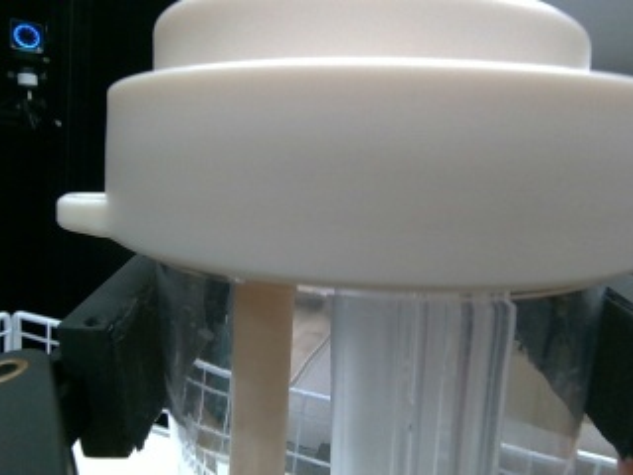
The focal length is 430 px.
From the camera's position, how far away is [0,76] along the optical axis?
113.9 centimetres

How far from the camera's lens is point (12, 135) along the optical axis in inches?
45.85

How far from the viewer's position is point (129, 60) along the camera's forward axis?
1307 millimetres

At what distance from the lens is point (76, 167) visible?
1273 mm

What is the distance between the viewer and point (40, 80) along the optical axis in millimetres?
1178

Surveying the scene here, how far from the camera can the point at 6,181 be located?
117.2 cm

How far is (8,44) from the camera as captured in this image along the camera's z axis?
1133mm

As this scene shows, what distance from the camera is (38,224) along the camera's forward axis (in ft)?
4.07
